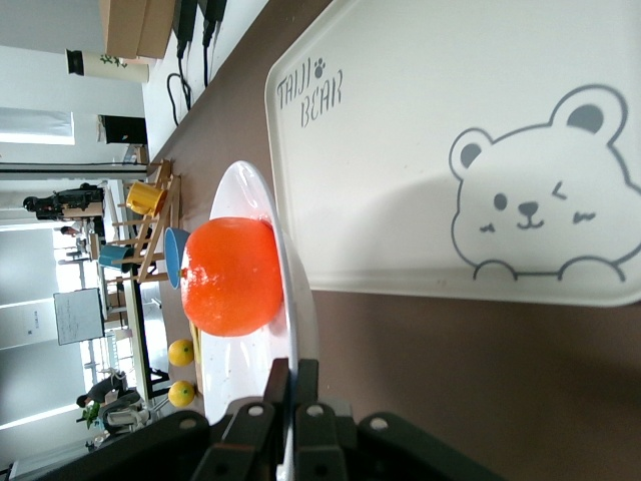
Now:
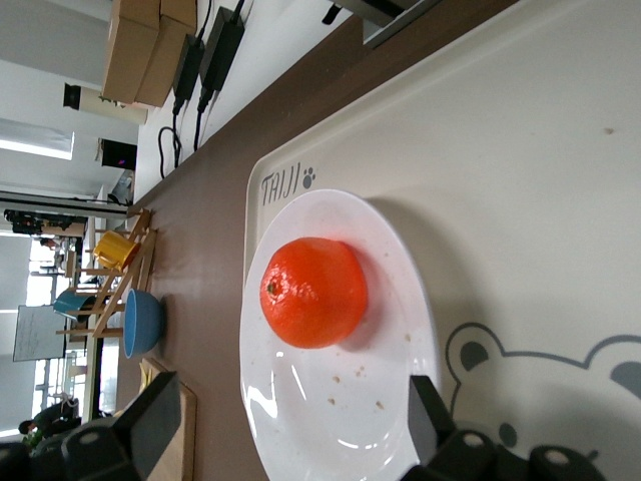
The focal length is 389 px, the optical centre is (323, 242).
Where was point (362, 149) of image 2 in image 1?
[364, 24]
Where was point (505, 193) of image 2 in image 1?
[485, 15]
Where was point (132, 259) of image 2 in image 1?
[162, 205]
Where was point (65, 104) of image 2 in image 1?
[70, 71]
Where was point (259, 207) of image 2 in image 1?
[278, 112]
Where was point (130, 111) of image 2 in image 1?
[132, 70]
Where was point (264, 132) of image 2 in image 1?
[272, 43]
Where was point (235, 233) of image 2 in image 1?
[258, 145]
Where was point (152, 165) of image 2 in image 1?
[165, 116]
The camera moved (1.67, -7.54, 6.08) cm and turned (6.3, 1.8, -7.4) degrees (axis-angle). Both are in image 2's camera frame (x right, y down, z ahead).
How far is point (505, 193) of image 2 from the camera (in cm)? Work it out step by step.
In image 1: (485, 15)
Lens distortion: small
Without the rotation = (485, 15) rotated by (-6.3, -1.8, 7.4) degrees = (486, 91)
Parallax in y = 91 − 193 = -102 px
Pixels from centre = 91 − 242 = -151 px
Depth = (focal length × move down − pixels from centre × move ahead) ÷ parallax = (389 × (-7.54) − (-151) × 6.08) ÷ (-102) = (-2933.06 − (-918.08)) ÷ (-102) = -2014.98 ÷ (-102) = 19.8 cm
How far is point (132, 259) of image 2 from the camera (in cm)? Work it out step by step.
In image 1: (162, 205)
Lens distortion: small
Without the rotation = (162, 205) rotated by (-6.3, -1.8, 7.4) degrees = (152, 226)
Parallax in y = 226 − 259 = -33 px
Pixels from centre = 226 − 242 = -16 px
Depth = (focal length × move down − pixels from centre × move ahead) ÷ parallax = (389 × (-7.54) − (-16) × 6.08) ÷ (-33) = (-2933.06 − (-97.28)) ÷ (-33) = -2835.78 ÷ (-33) = 85.9 cm
